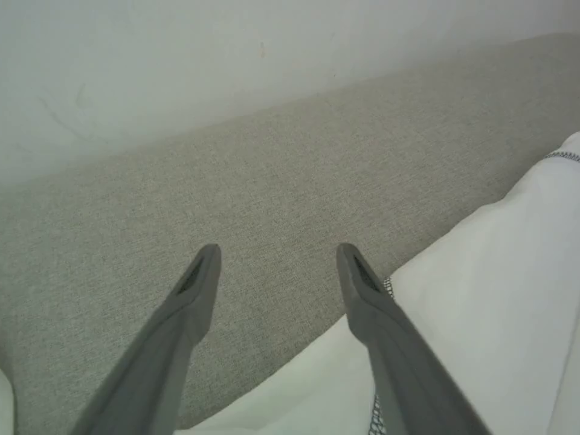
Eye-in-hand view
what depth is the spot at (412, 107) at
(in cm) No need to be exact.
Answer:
About 32 centimeters
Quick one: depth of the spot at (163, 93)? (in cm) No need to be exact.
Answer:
About 39 centimeters
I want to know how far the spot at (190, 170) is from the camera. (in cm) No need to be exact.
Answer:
About 25 centimeters
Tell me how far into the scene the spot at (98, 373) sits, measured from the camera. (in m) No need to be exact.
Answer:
About 0.16 meters
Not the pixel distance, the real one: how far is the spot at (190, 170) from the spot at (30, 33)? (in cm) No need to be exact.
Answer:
About 23 centimeters
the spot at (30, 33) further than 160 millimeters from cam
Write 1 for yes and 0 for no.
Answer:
1
